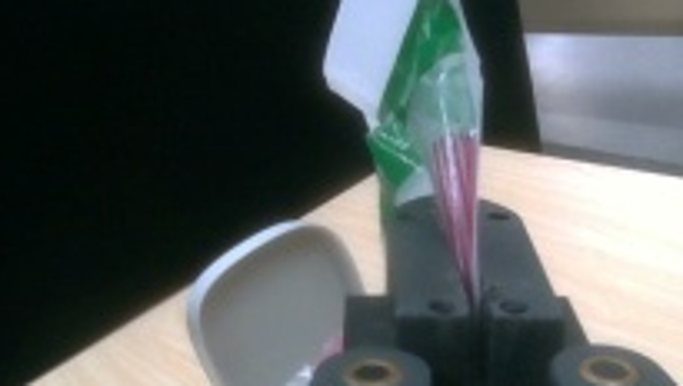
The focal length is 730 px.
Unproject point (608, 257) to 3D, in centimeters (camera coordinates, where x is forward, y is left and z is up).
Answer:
(50.6, -19.0, -4.6)

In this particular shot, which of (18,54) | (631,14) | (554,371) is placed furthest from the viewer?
(631,14)

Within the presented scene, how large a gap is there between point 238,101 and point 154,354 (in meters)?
0.795

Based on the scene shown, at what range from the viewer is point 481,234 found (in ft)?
0.316

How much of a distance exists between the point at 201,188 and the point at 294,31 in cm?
33.7

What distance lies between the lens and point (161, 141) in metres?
1.243

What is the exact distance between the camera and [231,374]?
284 mm

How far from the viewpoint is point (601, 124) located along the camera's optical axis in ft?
6.845

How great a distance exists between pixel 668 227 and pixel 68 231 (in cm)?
94.8

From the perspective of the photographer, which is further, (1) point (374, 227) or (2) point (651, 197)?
(1) point (374, 227)

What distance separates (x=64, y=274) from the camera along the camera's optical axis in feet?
3.902

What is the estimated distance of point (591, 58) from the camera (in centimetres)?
256.8

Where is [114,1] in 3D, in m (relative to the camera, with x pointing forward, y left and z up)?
(1.174, 0.358, 0.305)

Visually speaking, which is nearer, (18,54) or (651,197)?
(651,197)

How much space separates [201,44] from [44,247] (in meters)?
0.421

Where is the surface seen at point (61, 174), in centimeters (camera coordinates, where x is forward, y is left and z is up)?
(116.4, 43.9, 2.9)

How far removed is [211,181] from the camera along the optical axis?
130.4 cm

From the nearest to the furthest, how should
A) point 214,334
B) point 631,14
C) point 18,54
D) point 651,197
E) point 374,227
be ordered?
point 214,334
point 651,197
point 374,227
point 18,54
point 631,14

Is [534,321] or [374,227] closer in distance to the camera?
[534,321]

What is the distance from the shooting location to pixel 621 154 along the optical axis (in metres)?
1.898

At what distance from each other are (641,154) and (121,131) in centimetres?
132.6

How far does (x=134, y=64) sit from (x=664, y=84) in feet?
5.462

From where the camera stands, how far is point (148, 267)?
1261mm
